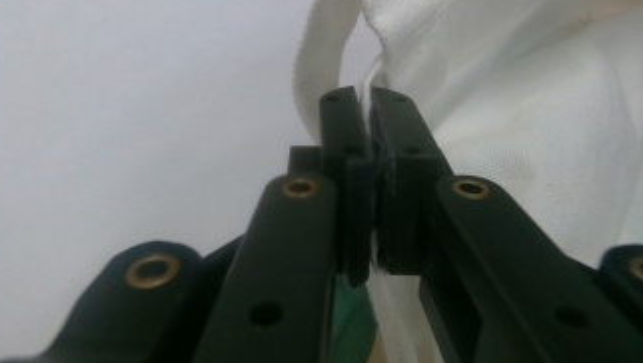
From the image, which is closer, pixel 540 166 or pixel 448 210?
pixel 448 210

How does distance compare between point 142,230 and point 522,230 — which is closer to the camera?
point 522,230

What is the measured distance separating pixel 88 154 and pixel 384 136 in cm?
15.7

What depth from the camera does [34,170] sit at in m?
0.194

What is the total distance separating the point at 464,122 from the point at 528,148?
0.027m

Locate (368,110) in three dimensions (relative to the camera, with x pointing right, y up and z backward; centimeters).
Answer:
(1.2, 1.9, -11.3)

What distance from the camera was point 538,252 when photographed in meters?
0.064

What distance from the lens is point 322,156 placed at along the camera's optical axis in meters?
0.091

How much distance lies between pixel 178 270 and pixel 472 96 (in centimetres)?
15.7

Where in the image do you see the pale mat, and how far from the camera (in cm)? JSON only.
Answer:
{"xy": [108, 126], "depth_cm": 20.4}

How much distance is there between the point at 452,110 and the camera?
0.181 meters

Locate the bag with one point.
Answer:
(608, 106)

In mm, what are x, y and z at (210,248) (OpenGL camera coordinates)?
(-45, -27, -177)

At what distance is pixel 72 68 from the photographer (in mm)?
220

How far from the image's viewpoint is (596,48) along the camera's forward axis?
0.197m

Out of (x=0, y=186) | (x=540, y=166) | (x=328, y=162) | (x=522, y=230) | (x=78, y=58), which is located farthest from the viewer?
(x=78, y=58)

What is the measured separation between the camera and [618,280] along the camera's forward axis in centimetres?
6.1

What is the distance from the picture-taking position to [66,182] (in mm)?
191

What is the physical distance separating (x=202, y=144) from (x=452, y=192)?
14.6 centimetres
